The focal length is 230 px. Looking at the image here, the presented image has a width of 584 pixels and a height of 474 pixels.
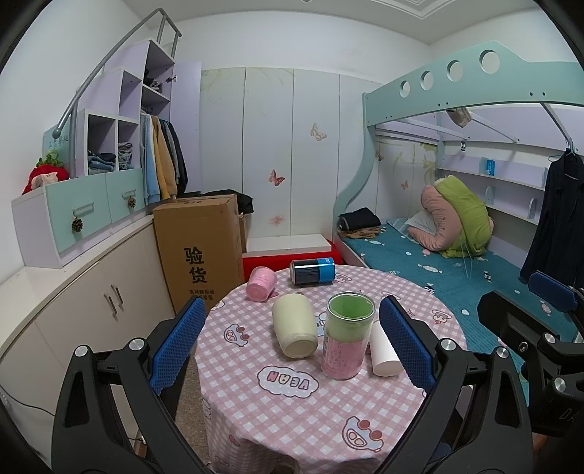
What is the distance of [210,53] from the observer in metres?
1.34

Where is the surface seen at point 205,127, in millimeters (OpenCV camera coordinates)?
(-696, -865, 1559)

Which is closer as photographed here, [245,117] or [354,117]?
[245,117]

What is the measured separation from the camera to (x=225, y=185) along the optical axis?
1.74 m

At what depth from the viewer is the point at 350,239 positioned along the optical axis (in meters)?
1.72

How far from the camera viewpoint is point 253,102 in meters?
1.56

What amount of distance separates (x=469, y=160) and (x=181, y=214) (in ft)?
7.51

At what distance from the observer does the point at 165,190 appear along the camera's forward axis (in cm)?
116.2

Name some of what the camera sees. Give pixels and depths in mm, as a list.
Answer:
- checked tablecloth [292,408]: 249 mm

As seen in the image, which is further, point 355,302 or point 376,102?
point 376,102

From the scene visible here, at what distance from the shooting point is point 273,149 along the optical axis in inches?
67.32

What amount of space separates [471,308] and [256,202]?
1.68m

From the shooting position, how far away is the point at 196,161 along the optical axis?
1.58 meters

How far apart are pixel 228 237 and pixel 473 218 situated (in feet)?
5.40

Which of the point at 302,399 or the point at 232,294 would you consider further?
the point at 232,294

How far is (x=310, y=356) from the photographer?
0.35 m

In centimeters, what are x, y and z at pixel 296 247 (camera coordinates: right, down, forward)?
(3.4, 9.5, 167.4)

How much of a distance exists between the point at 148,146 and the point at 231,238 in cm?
76.2
